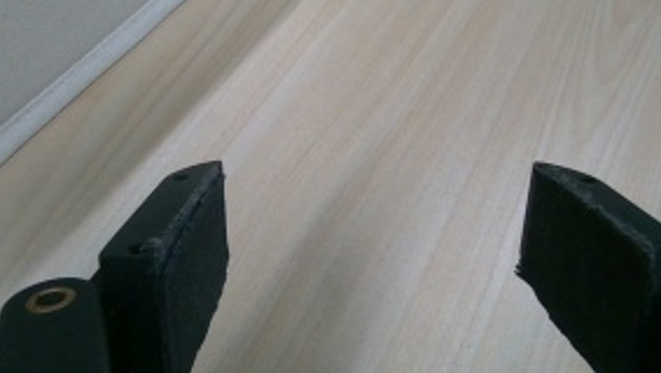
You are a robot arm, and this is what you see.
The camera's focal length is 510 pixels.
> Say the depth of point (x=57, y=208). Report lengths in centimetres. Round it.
around 16cm
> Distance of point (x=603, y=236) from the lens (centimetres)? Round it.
around 8cm
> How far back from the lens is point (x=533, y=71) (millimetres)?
around 228mm
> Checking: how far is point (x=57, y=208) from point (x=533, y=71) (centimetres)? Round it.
around 20cm
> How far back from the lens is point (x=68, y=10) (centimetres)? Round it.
around 16cm
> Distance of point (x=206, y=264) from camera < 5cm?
no
